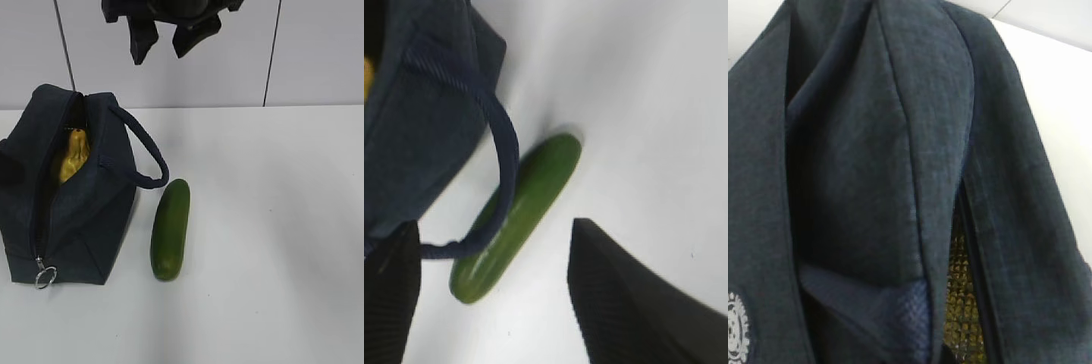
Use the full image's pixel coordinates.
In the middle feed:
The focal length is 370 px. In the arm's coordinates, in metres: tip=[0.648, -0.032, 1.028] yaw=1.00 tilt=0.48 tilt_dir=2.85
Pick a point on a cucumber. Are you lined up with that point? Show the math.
Cucumber: at (519, 215)
Going straight down, the gripper lands at: (522, 204)
Gap right in the picture ≈ -0.003 m
Gap up in the picture ≈ -0.009 m
Picture right, in the arm's axes = (cos(yaw), sin(yaw)) = (cos(1.00), sin(1.00)) = (0.540, 0.841)
Picture up, in the arm's axes = (-sin(yaw), cos(yaw)) = (-0.841, 0.540)
Move = gap right × picture right + gap up × picture up = -0.003 × (0.540, 0.841) + (-0.009) × (-0.841, 0.540) = (0.006, -0.007) m
New position = tip + move = (0.648, -0.032) + (0.006, -0.007) = (0.654, -0.039) m
Distance to move = √(0.006² + (-0.007)²) = 0.009 m
Lined up (within 0.02 m)? 0.009 < 0.02, so yes
